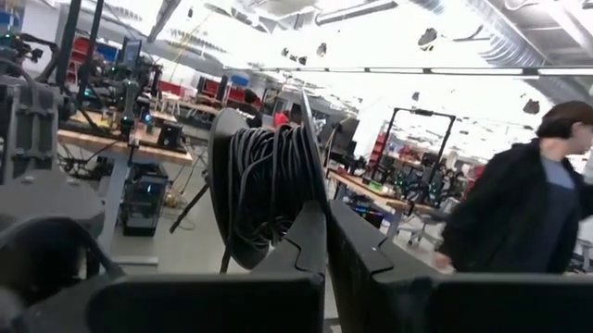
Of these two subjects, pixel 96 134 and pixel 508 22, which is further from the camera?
pixel 508 22

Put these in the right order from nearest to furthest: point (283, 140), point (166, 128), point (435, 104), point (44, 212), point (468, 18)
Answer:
point (283, 140) < point (44, 212) < point (166, 128) < point (468, 18) < point (435, 104)

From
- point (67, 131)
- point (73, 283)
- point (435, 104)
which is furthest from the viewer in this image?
point (435, 104)

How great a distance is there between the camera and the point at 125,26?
4806mm

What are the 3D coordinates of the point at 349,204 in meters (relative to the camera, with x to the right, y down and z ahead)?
(0.627, 0.479, 3.456)

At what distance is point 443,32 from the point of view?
10.896ft

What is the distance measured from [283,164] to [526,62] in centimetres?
444.9

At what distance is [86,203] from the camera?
0.227 metres

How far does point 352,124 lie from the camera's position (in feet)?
12.714

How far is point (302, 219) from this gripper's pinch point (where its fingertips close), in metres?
0.026

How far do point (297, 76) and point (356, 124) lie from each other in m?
1.973

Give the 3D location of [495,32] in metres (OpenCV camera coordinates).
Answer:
(2.088, -1.369, 3.081)

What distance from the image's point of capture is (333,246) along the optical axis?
0.087 meters

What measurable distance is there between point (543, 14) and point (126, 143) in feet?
12.887

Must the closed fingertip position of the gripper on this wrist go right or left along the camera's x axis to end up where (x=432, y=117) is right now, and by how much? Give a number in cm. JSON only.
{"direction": "right", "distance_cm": 162.8}

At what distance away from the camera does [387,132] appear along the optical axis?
3822 millimetres

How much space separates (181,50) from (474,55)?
4452 mm

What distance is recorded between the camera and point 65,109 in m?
0.406

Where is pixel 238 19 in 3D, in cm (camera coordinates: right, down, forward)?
(-96.2, -242.5, 499.7)

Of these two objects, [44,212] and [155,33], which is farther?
[155,33]

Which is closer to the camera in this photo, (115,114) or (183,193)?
(115,114)

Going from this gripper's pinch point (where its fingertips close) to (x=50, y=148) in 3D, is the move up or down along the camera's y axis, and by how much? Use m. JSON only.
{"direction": "up", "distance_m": 0.036}

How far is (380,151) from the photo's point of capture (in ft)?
12.242

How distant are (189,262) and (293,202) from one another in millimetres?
2431

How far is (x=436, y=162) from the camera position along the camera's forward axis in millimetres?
3465

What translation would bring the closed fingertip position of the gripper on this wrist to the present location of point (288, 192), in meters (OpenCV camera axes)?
(-0.013, -0.007, 0.005)

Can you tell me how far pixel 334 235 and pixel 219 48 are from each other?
220.19 inches
